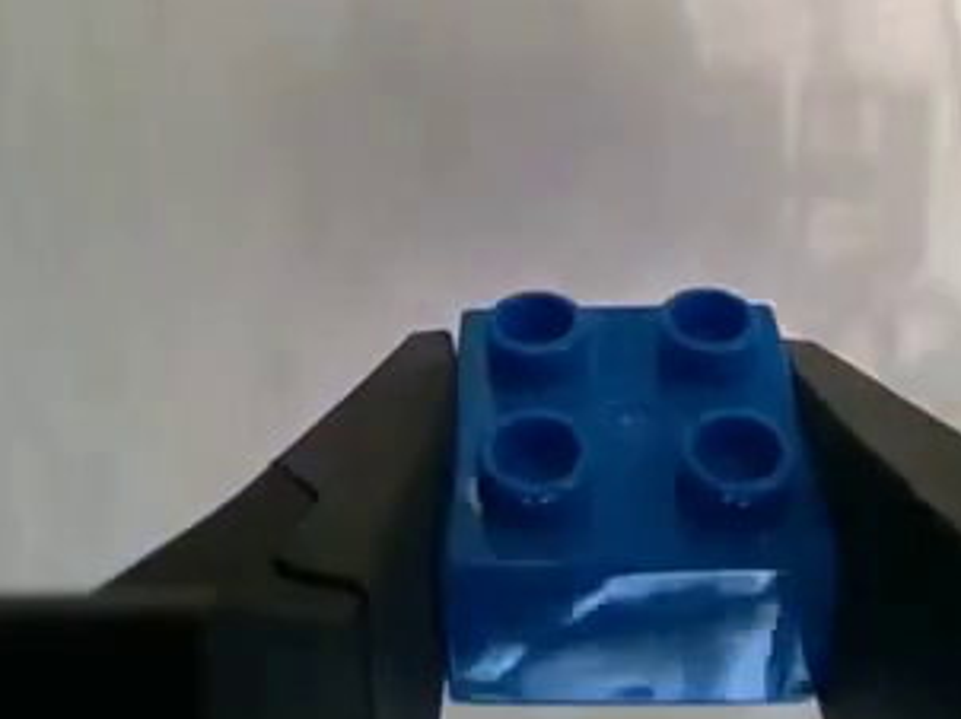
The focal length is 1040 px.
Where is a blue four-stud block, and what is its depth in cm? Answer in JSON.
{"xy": [625, 497], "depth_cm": 8.1}
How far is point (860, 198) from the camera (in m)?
0.16
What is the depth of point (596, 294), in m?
0.16
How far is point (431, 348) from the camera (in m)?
0.10
